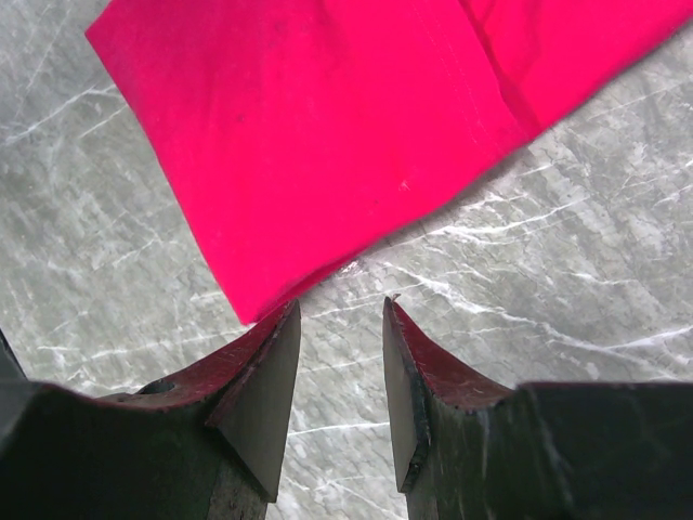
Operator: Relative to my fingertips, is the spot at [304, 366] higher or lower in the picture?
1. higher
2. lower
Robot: 2
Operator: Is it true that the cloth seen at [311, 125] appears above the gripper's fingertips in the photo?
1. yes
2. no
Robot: 1
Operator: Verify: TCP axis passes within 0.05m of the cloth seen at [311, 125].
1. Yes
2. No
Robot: 1
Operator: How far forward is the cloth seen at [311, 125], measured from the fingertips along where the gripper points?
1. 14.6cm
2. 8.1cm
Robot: 1
